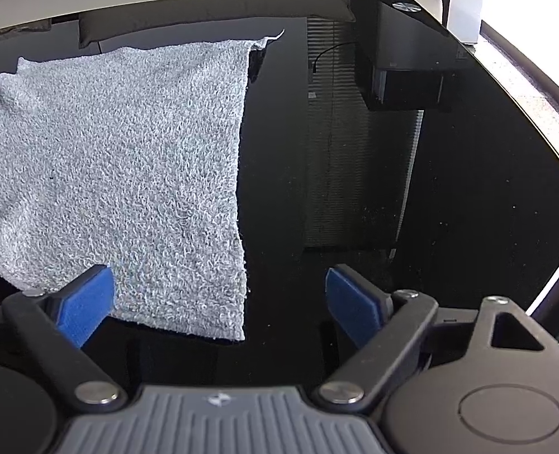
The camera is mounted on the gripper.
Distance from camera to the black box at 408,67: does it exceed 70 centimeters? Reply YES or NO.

NO

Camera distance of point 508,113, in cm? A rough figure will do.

Looks like 28 centimeters.

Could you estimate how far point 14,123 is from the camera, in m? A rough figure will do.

Depth: 0.28 meters.

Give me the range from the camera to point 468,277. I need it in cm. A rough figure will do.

Somewhere near 19 centimeters.

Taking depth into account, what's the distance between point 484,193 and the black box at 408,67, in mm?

Roughly 160 millimeters.

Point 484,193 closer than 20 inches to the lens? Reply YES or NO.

YES

